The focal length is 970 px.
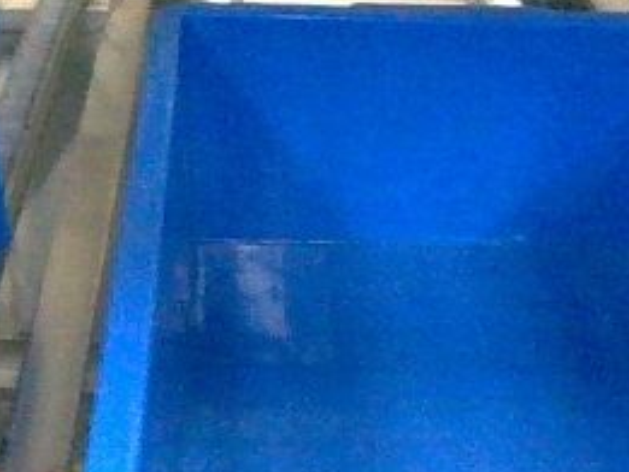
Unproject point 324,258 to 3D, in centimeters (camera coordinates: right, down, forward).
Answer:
(0.6, 1.7, 67.9)

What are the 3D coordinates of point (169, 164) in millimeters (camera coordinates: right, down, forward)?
(-75, -36, 498)

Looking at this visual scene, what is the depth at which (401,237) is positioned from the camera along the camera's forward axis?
702 millimetres

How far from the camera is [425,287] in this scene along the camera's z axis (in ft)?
2.178

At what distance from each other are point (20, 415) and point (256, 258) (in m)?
0.229

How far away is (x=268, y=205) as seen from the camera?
2.216ft

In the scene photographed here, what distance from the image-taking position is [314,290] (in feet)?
2.138

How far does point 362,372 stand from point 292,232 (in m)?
0.133

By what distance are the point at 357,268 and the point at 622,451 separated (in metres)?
0.213

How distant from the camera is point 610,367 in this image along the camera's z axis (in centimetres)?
61.2

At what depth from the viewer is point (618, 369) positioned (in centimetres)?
61.0

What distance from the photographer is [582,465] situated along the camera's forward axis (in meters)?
0.542

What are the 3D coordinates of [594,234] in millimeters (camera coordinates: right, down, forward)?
(194, 0, 703)

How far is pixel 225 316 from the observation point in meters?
0.618

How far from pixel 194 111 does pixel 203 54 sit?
1.49 inches

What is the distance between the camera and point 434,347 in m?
0.617
